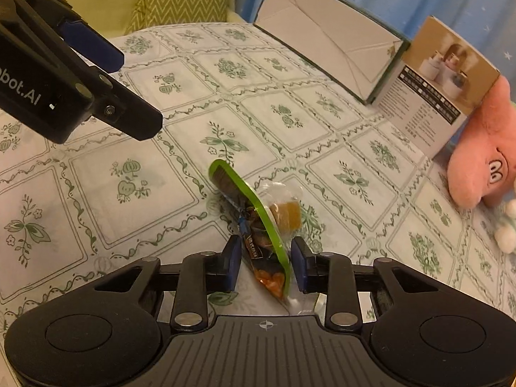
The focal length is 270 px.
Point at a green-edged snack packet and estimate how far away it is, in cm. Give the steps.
Location: (267, 256)
Edges: (225, 161), (287, 296)
Size in the image = sqrt((287 - 225)^2 + (296 - 161)^2) = 149 px
Physical size ≈ 8.5 cm
Depth = focal length * physical size / size in the image = 270 * 8.5 / 149 = 15.4 cm
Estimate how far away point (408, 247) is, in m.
0.211
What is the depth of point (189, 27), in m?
0.355
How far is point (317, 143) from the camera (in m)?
0.260
